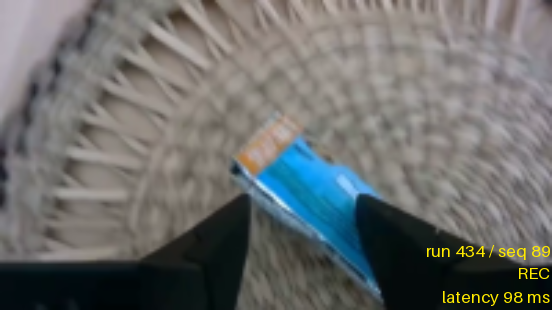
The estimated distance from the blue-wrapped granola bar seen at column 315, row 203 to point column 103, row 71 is 0.125 meters.
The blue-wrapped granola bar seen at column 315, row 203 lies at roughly 0.108 meters from the camera.
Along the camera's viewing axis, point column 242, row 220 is 0.087 meters out.
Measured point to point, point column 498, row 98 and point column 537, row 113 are 0.021 meters apart.
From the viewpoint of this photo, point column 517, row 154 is 0.141 meters away.
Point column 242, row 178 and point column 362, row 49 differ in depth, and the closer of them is point column 242, row 178.
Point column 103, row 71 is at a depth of 0.142 meters.
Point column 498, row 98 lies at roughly 0.145 meters from the camera.
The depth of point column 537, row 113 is 0.144 meters.
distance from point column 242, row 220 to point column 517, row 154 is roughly 0.145 meters
